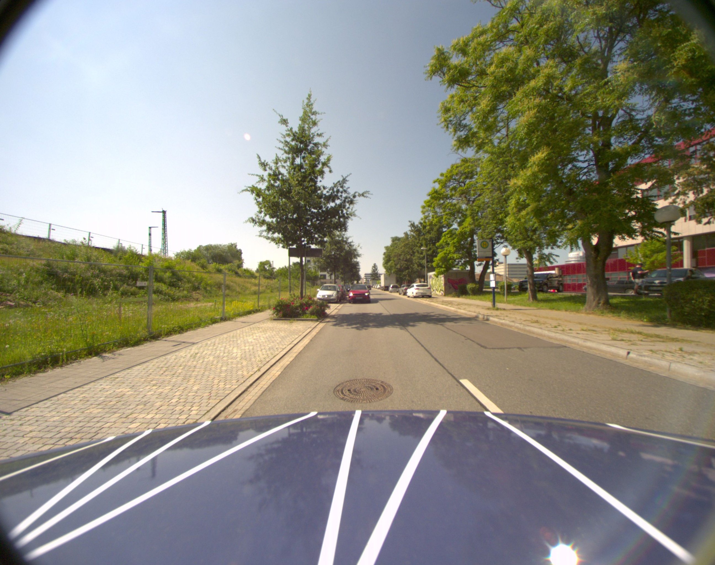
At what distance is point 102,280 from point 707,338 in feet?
87.8

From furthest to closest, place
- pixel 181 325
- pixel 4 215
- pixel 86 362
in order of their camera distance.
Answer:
pixel 4 215
pixel 181 325
pixel 86 362

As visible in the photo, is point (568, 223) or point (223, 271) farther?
point (223, 271)

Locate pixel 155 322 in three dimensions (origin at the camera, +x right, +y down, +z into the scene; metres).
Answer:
(-6.30, 1.16, 7.80)

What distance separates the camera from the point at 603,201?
825 centimetres

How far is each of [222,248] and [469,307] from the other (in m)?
79.7

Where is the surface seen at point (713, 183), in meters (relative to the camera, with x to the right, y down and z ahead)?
(7.73, -2.22, 5.48)

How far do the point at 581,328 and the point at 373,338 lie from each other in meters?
6.44

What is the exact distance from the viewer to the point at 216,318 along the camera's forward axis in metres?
10.7

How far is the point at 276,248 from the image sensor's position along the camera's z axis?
13.0 meters

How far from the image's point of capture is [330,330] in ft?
30.2

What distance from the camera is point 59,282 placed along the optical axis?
45.6 feet

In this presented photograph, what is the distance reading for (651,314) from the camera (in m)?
9.00

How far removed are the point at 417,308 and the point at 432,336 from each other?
819cm

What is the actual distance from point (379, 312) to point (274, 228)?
7481 millimetres

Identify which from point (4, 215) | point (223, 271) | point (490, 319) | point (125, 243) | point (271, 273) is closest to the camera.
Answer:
point (490, 319)

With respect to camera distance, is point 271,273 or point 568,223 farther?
point 271,273

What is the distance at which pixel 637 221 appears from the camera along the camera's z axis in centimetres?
886

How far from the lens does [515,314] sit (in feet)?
37.7

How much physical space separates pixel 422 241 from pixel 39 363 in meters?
39.6

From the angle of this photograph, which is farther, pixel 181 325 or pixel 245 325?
pixel 245 325

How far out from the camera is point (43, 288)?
1201 cm

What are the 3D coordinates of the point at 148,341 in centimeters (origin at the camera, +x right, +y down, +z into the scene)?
(-563, 150, 673)
